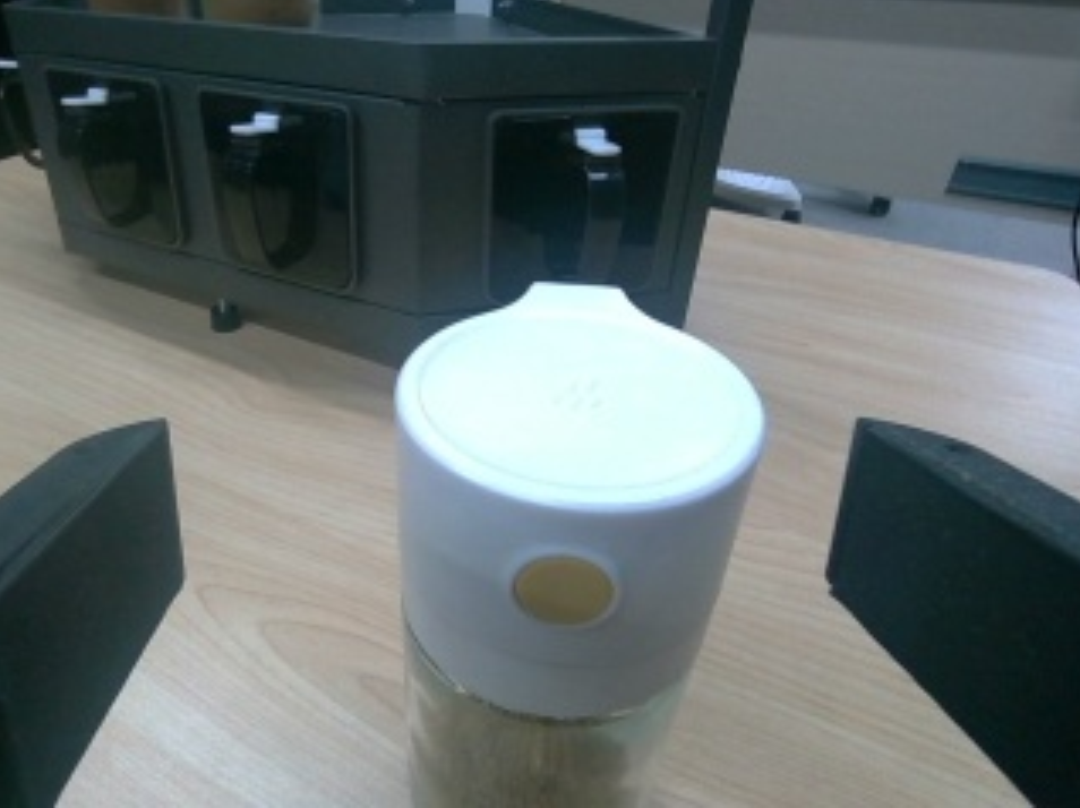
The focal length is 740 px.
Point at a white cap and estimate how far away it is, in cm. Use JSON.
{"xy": [579, 419], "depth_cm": 11.3}
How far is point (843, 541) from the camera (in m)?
0.096
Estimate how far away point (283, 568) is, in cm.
26.1
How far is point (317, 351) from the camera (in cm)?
38.7
